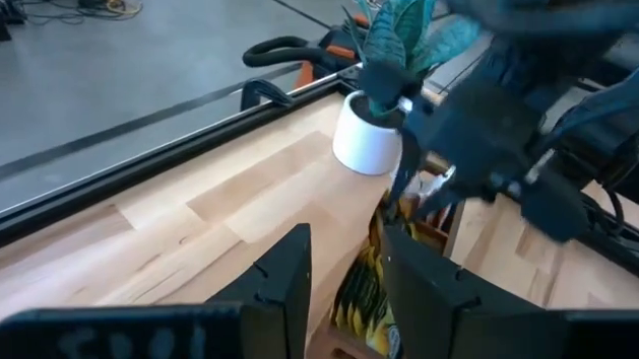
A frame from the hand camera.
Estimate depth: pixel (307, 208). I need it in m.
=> 0.384
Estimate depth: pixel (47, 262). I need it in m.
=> 0.281
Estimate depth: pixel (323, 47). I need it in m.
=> 1.626
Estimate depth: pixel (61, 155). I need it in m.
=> 1.492
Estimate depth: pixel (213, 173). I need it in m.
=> 0.392
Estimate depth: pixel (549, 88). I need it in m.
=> 0.200
